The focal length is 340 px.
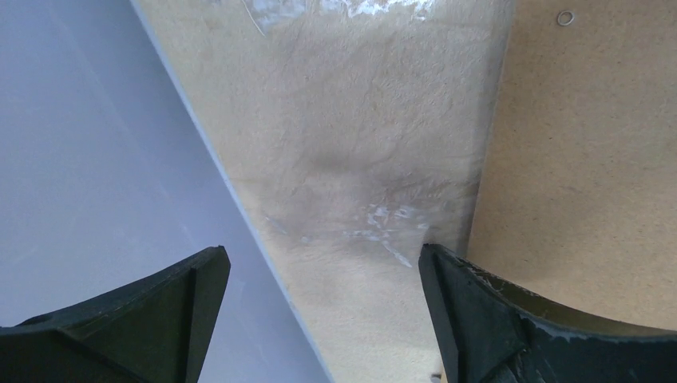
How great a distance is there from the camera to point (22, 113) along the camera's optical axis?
0.134 metres

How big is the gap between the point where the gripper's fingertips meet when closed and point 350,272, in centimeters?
3.3

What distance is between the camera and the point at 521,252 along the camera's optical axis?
0.441 feet

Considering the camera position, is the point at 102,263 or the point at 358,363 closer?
the point at 102,263

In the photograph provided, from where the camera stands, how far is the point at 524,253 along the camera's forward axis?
134 mm

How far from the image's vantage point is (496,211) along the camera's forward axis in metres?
0.129

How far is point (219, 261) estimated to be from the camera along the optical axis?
136mm

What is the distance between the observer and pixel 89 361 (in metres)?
0.067

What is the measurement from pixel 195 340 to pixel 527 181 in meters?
0.126

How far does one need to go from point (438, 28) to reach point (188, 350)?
0.421ft

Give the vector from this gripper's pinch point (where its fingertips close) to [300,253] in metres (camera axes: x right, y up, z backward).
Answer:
(-0.015, -0.006, -0.033)

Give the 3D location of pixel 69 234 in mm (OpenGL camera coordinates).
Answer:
(-117, -17, -145)

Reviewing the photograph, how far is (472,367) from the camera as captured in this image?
0.100 meters

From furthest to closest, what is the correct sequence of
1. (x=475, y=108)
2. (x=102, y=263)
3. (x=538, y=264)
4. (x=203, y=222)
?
(x=203, y=222), (x=102, y=263), (x=538, y=264), (x=475, y=108)

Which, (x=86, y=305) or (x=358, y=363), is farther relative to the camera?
(x=358, y=363)

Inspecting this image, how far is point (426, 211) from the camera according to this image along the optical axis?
0.140 m

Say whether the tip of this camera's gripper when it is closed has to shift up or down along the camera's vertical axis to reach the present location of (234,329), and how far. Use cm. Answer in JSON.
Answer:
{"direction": "down", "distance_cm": 6.2}

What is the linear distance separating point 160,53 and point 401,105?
0.108 m

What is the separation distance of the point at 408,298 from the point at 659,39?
13.2cm

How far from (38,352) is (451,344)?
11.0 cm

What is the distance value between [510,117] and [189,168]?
0.151m

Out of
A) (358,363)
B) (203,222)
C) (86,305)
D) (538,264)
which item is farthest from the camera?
(358,363)

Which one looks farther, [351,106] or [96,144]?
[96,144]

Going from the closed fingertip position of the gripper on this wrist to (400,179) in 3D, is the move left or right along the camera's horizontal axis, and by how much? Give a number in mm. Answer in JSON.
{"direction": "right", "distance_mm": 30}

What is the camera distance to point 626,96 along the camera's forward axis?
97mm

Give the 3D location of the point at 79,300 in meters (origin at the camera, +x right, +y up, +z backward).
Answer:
(-0.114, -0.046, -0.146)

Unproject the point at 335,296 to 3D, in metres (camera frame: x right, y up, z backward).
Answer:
(-0.004, -0.056, -0.190)
